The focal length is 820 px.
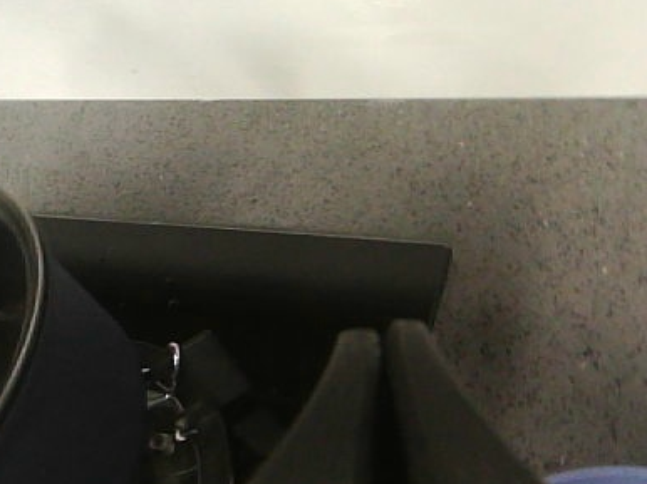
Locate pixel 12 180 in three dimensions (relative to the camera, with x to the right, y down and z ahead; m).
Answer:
(-0.203, -0.042, 0.559)

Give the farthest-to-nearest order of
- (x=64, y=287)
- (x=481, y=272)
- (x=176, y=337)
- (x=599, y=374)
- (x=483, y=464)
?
(x=176, y=337)
(x=481, y=272)
(x=599, y=374)
(x=64, y=287)
(x=483, y=464)

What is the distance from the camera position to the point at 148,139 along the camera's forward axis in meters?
0.54

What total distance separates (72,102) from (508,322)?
364 millimetres

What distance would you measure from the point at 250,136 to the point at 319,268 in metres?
0.12

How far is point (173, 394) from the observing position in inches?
13.90

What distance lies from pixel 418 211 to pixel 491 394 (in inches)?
4.43

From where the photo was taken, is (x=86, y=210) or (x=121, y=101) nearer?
(x=86, y=210)

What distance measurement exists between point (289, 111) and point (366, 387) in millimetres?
432

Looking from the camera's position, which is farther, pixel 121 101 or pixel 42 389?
pixel 121 101

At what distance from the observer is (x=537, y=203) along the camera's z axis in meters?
0.41

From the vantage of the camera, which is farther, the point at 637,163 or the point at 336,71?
the point at 336,71

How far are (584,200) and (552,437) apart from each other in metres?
0.12

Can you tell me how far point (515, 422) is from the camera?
0.35 m

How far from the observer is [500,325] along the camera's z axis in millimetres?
378

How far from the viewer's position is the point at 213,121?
53.1 centimetres

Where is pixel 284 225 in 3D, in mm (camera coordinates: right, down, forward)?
(-22, -9, 459)

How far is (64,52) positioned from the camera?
1.773 ft

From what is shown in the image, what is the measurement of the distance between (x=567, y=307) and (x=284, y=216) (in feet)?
0.55

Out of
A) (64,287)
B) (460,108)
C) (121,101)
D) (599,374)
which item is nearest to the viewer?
(64,287)

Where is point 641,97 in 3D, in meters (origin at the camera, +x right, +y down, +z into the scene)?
(0.171, -0.077, 0.427)

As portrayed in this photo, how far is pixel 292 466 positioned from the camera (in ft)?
0.27

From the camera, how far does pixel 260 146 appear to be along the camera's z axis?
503 millimetres
